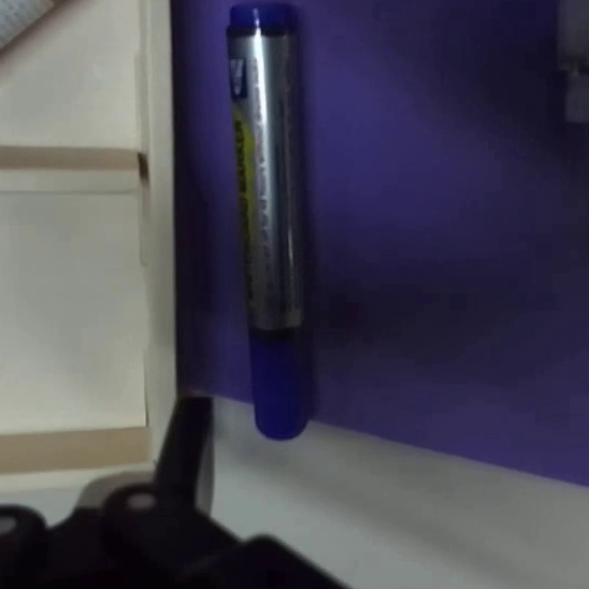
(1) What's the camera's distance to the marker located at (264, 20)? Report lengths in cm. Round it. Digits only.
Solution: 21
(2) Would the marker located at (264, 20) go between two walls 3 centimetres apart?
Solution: Yes.
